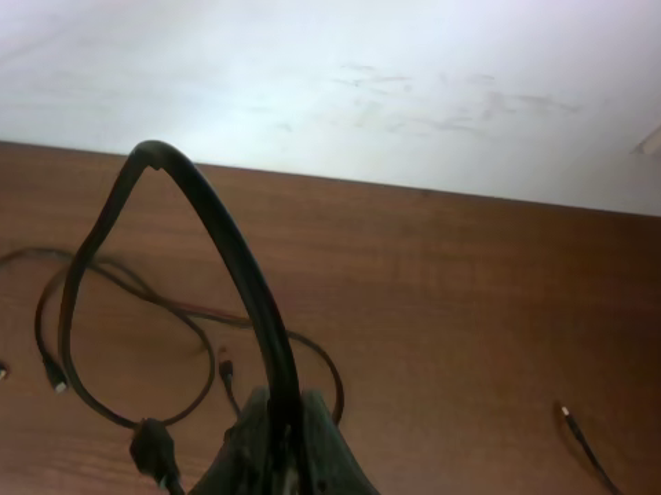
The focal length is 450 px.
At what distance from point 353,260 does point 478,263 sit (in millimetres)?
171

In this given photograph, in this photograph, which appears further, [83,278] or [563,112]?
[83,278]

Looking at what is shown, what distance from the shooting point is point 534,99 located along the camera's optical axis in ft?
1.641

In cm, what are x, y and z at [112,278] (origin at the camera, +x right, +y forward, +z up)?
(-28.1, 55.1, -4.0)

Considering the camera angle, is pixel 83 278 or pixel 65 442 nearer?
pixel 65 442

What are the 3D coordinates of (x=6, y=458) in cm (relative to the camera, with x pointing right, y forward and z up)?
(-35.3, 45.4, -23.0)

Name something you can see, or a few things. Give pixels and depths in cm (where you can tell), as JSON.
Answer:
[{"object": "pale wall", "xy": [336, 69], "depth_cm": 47.4}, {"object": "black cable", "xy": [201, 208]}, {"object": "plug", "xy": [152, 446]}]

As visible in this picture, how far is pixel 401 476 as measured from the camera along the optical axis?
49.9cm

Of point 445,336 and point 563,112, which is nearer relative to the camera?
point 563,112

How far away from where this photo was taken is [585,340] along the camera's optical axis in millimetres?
594

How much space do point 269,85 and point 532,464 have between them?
1.706 ft

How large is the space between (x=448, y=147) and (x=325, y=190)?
0.175m

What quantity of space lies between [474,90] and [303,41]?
0.190 metres

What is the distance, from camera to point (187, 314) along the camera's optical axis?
1.789 ft

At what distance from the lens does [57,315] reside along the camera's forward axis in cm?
52.5

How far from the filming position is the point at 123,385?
19.73 inches

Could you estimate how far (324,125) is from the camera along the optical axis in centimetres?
55.5

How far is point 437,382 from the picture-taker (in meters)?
0.548
